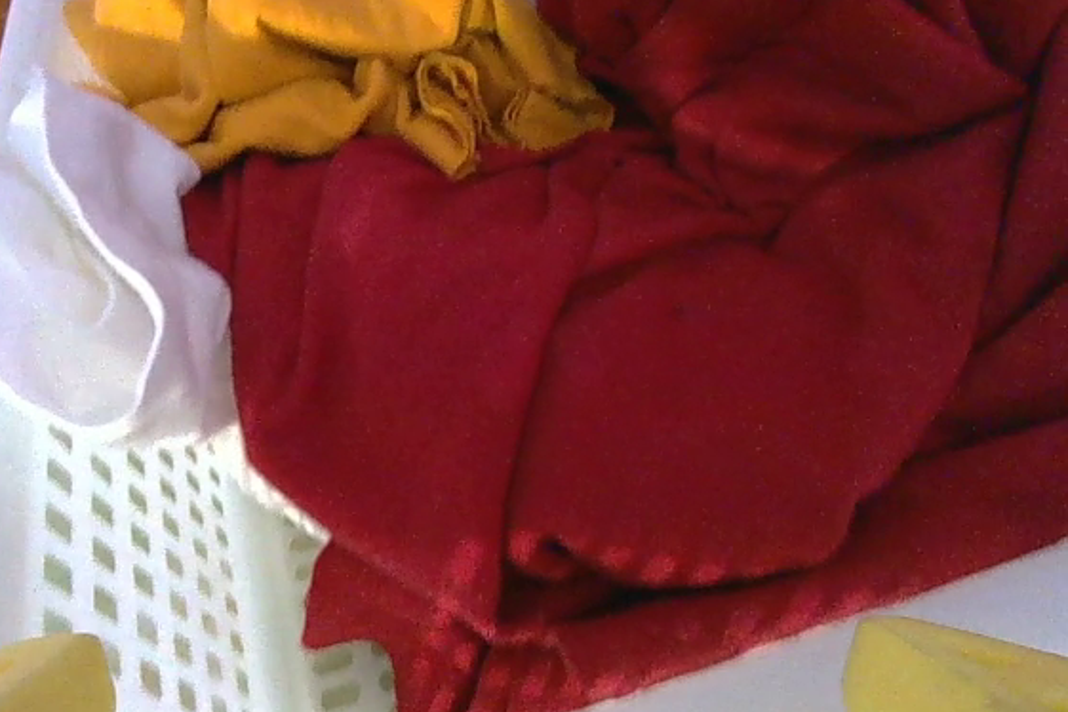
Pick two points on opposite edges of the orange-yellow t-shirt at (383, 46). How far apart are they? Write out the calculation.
Physical span ≈ 15.9 cm
Edge pixels: (79, 46), (568, 46)
Span in pixels = 568 - 79 = 489 px
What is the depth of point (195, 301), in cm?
15.3
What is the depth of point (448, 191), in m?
0.19
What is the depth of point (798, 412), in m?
0.14
